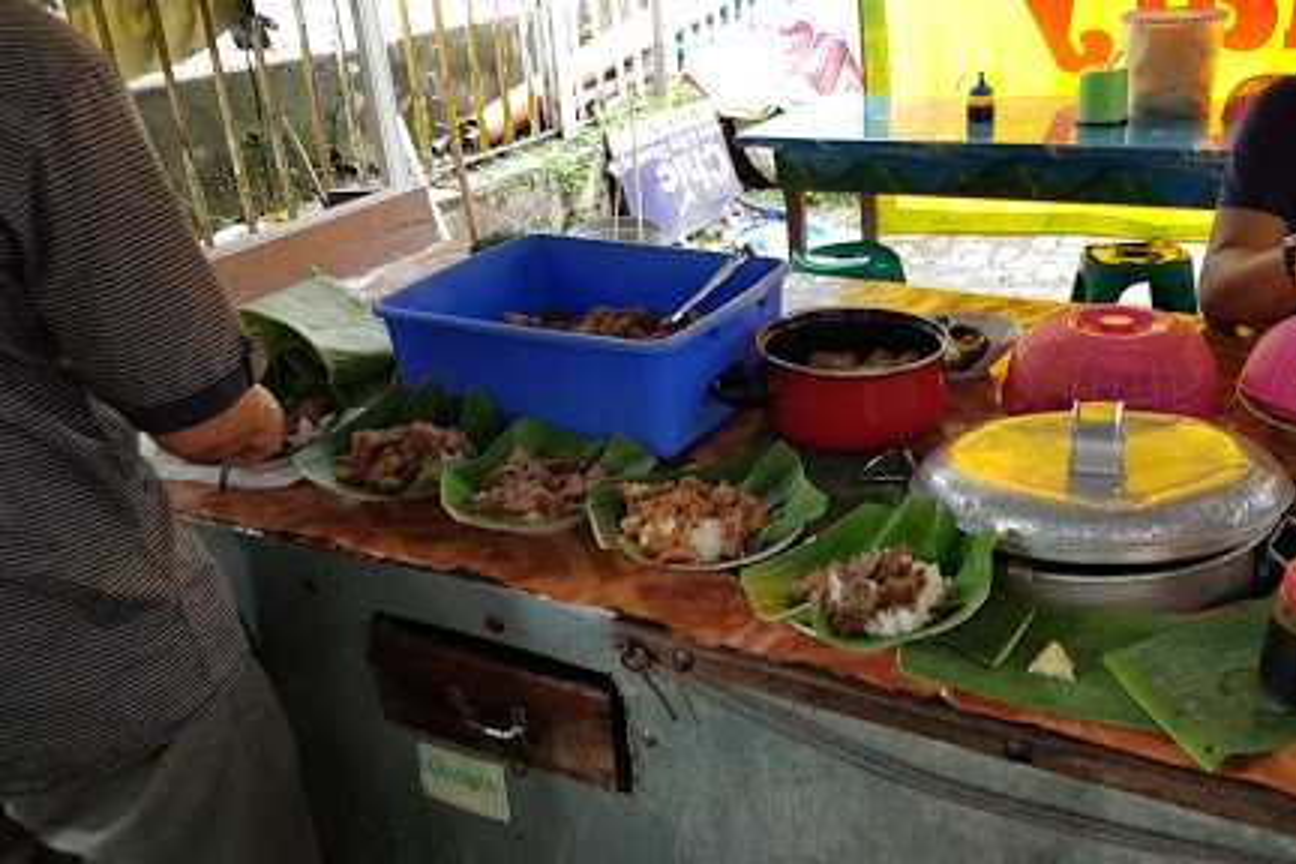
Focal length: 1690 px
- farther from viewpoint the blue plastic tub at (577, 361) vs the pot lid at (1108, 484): blue plastic tub
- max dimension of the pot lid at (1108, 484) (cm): 35
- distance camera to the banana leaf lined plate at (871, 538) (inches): 63
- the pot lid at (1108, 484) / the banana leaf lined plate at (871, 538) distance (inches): 9
